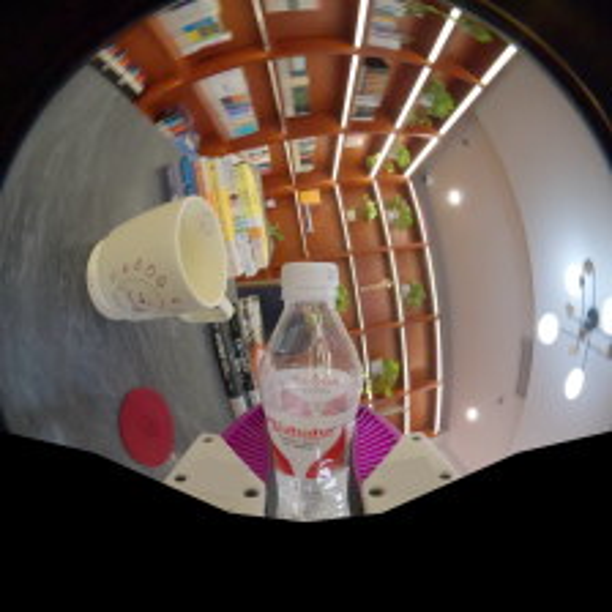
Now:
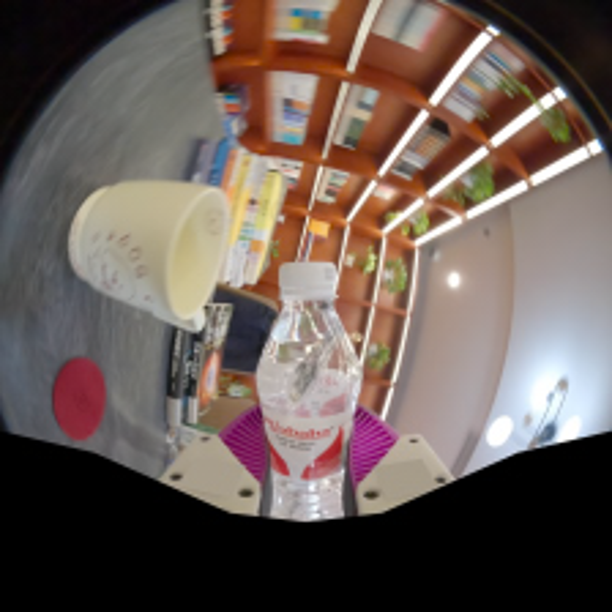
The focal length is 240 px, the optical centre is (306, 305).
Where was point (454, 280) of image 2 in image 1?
[455, 197]
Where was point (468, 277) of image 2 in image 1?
[467, 190]
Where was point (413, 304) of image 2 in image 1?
[427, 233]
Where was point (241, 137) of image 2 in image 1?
[200, 149]
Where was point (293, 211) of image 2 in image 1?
[280, 192]
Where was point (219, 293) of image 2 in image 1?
[241, 289]
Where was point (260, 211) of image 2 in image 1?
[244, 202]
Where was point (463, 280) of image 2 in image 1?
[463, 194]
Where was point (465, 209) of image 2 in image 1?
[436, 127]
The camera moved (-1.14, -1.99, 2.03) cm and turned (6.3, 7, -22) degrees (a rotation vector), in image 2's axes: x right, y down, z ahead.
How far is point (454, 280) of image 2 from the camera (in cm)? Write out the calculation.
In image 1: (455, 197)
Lens distortion: too large to triangulate
Depth by eye ≈ 201.4 cm
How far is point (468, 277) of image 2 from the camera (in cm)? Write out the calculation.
In image 1: (467, 190)
Lens distortion: too large to triangulate
Depth by eye ≈ 182.0 cm
